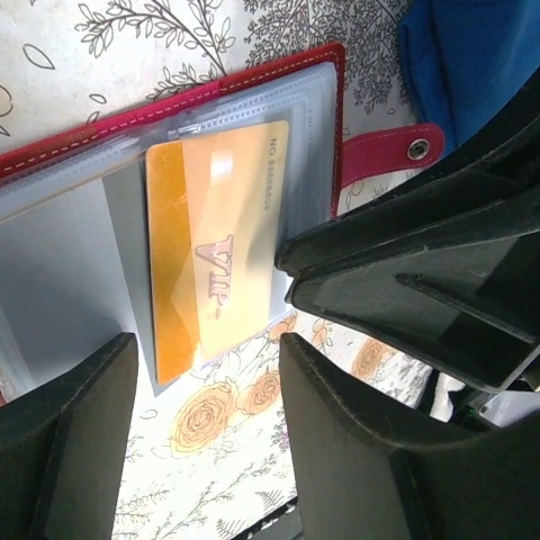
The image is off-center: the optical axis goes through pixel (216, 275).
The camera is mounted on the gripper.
Question: Give me the position of the tan-yellow credit card, taking the gripper's closed fingertip point as the reference, in cm along the camera axes (x right, y down, z forward).
Answer: (0.2, -4.9, -0.3)

